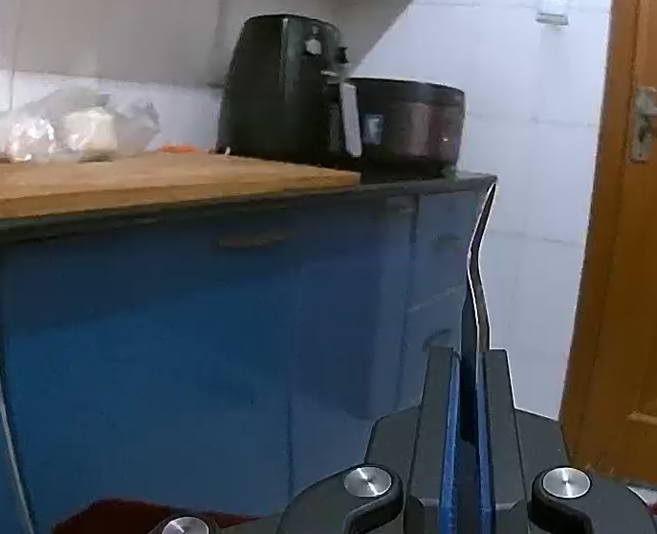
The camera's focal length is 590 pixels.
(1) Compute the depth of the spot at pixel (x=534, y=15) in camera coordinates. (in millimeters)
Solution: Around 1325 millimeters
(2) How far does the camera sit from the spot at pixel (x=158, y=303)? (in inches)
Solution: Around 25.5 inches
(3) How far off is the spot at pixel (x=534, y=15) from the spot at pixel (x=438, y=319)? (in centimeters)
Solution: Around 79.7 centimeters
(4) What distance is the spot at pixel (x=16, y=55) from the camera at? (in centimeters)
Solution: Around 88.5 centimeters
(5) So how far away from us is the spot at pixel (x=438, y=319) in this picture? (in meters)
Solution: Around 1.380 meters
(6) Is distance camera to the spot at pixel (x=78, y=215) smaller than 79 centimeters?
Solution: Yes
